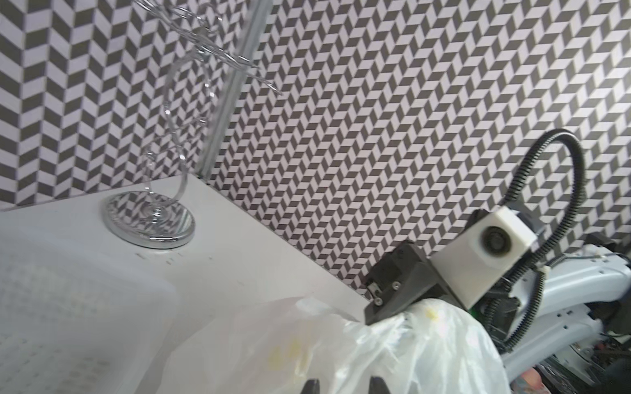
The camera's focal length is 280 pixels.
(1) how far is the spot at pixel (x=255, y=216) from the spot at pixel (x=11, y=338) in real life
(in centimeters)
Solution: 53.7 centimetres or so.
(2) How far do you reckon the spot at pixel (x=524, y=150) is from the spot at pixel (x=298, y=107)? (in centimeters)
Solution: Approximately 51.0 centimetres.
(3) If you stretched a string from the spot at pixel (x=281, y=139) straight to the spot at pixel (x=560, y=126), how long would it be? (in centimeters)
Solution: Estimated: 60.5 centimetres.
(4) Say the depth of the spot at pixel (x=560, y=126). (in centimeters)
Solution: Approximately 54.5 centimetres.
